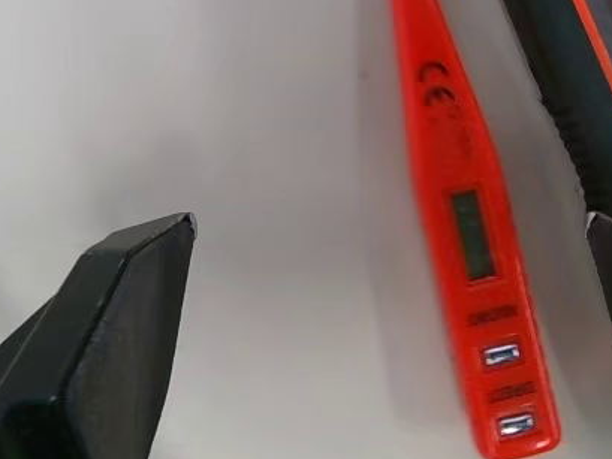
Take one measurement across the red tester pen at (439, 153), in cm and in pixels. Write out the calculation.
Physical size ≈ 1.5 cm
Edges: (410, 160), (492, 141)
Size in pixels = √((492 − 410)² + (160 − 141)²) = 84 px
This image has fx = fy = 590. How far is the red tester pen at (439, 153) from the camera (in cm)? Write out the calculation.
Depth = focal length × physical size / size in pixels = 590 × 1.5 / 84 = 10.5 cm
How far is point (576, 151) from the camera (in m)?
0.109
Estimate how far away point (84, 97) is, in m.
0.115
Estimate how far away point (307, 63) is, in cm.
11.6
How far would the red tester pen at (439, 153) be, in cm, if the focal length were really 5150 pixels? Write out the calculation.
Depth = focal length × physical size / size in pixels = 5150 × 1.5 / 84 = 92.0 cm
